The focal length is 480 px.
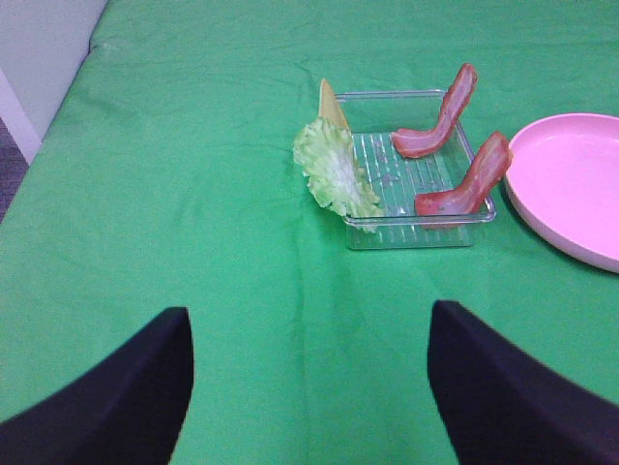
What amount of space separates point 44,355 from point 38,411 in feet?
1.178

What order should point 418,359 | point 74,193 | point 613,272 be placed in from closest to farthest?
point 418,359 < point 613,272 < point 74,193

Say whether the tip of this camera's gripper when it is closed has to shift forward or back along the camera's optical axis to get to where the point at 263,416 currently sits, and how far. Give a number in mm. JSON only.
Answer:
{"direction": "forward", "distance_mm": 228}

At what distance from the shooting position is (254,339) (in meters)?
0.389

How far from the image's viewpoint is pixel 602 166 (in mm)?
519

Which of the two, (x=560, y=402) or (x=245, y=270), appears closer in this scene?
(x=560, y=402)

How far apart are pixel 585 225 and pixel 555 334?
13.0cm

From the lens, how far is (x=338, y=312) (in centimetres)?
40.6

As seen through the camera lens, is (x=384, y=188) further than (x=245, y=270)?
Yes

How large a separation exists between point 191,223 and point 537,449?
0.430m

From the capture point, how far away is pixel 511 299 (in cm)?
41.5

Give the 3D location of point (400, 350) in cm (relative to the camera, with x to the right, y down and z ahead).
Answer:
(7.5, 11.1, 38.3)

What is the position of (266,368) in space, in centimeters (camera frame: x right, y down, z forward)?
(-3.2, 12.2, 37.2)

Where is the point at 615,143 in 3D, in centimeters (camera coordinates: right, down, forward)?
(34.2, -7.5, 53.4)

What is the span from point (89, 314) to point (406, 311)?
26.8 centimetres

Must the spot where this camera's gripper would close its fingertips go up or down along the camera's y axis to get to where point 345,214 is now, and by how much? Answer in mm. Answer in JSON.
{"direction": "up", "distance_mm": 29}

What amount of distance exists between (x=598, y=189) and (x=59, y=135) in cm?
59.7

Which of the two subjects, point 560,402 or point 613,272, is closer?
point 560,402

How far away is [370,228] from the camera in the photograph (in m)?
0.425

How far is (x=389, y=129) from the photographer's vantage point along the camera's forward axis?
22.34 inches

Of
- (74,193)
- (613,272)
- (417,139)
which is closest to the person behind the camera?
(613,272)

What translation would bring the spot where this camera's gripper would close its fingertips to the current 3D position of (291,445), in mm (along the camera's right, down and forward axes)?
(-11, 131, 215)

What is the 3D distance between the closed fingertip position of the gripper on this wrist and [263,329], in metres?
0.284

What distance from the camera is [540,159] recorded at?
1.719ft

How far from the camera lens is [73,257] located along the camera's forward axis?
1.461 ft

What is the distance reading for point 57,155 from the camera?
54.0 cm

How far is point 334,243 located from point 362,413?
0.157 metres
